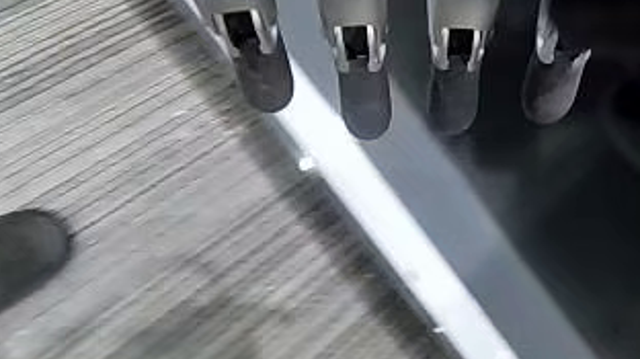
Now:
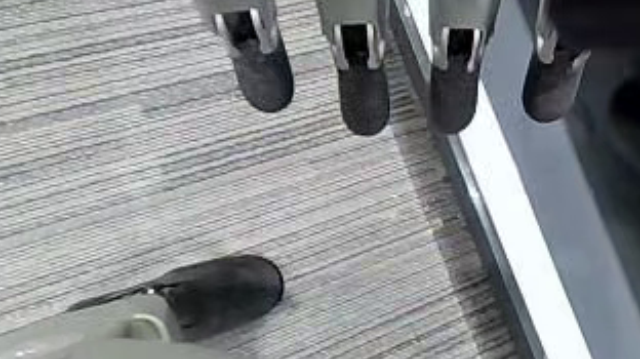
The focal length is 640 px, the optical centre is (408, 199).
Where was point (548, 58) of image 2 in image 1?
on the gripper
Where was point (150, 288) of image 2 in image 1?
out of view
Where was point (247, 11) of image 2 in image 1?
on the gripper
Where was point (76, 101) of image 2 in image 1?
out of view
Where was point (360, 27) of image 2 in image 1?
on the gripper
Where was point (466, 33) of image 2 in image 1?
on the gripper
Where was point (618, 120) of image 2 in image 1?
on the gripper
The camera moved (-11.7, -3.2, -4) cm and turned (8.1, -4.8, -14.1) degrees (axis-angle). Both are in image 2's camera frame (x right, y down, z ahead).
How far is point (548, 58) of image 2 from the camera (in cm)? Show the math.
Same point in image 1: it moves with the camera, so can't triangulate
Depth ~ 15.2 cm
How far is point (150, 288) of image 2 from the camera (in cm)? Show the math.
Same point in image 1: out of view, so can't triangulate
Depth ~ 51.7 cm
